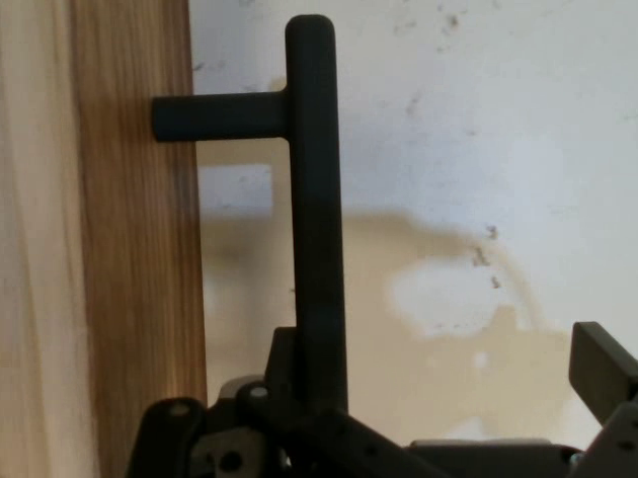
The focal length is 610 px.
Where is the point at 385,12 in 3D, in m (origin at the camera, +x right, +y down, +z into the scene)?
(0.026, -0.090, 0.245)

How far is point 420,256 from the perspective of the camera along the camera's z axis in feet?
0.82

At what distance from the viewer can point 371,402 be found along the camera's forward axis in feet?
0.83

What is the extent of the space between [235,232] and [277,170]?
31 millimetres

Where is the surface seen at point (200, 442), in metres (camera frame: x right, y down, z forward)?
(-0.023, 0.039, 0.118)

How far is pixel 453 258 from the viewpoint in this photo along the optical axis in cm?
24.8

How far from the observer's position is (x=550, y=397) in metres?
0.25

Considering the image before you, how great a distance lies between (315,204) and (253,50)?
99mm

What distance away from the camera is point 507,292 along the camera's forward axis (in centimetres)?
24.7

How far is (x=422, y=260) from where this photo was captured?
249 mm

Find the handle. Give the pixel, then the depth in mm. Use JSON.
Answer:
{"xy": [315, 197], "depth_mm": 181}

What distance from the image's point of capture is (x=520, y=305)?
24.7 cm

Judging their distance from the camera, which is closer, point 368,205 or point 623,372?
point 623,372

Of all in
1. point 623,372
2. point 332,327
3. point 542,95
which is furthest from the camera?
point 542,95

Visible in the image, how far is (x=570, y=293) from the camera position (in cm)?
24.6

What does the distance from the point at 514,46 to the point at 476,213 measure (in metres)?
0.07

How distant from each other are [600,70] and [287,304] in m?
0.15

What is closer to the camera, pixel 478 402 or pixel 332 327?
pixel 332 327
